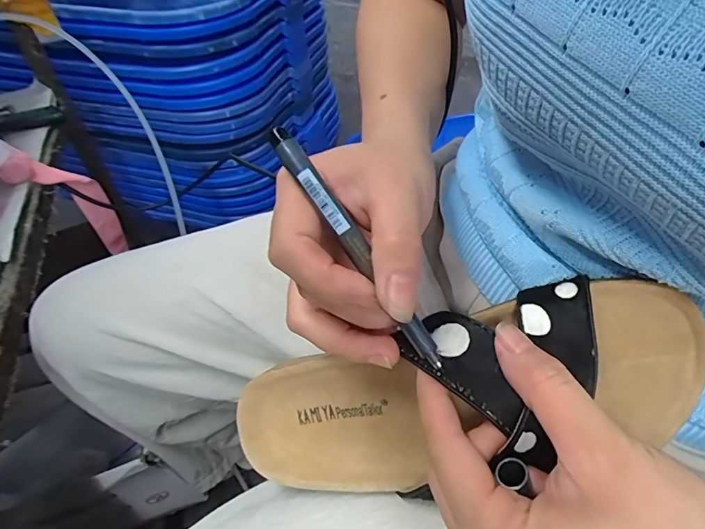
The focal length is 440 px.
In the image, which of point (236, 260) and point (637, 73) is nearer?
point (637, 73)

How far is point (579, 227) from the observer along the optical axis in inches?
7.46

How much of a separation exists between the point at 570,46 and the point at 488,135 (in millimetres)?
124

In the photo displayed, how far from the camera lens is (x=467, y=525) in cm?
13.8

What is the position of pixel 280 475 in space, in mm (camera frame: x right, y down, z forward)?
(-40, 119, 253)

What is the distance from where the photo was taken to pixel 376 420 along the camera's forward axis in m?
0.238

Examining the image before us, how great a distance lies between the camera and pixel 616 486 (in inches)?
4.84

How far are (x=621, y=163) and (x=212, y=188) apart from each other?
0.811 metres

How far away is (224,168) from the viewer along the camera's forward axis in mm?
847

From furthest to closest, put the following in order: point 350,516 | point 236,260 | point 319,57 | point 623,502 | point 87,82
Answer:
point 319,57
point 87,82
point 236,260
point 350,516
point 623,502

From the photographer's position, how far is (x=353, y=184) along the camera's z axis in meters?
0.199

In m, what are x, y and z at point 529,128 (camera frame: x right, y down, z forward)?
(0.079, -0.060, 0.187)

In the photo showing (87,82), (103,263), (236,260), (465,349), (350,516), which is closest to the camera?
(465,349)

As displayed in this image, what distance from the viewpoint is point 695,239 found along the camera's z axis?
0.437ft

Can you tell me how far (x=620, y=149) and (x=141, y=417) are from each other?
0.446 m

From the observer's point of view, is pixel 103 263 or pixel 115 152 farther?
pixel 115 152

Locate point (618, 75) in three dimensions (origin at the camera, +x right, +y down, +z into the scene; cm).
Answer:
(8.6, -6.1, 13.3)

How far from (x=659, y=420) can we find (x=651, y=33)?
0.160m

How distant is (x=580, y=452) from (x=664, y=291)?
0.091 meters

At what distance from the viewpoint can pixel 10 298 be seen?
0.432 meters

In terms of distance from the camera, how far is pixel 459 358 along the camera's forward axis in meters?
0.184

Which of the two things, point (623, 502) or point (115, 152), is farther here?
point (115, 152)

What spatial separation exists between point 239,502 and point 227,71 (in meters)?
0.684
